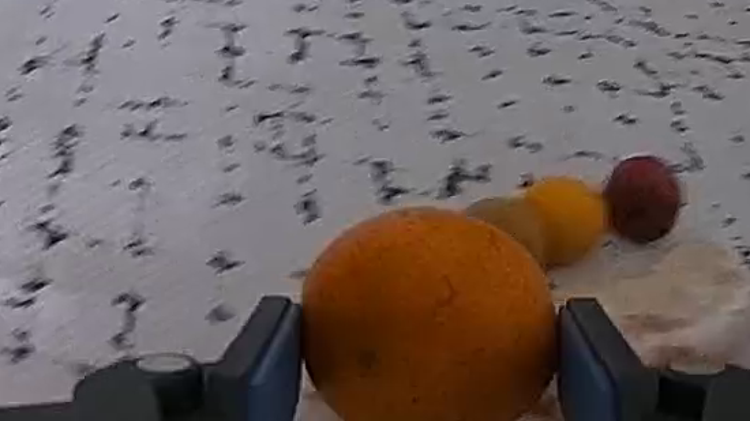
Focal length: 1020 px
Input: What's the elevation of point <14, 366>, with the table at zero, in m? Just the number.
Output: 0.000
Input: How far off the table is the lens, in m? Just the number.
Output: 0.165
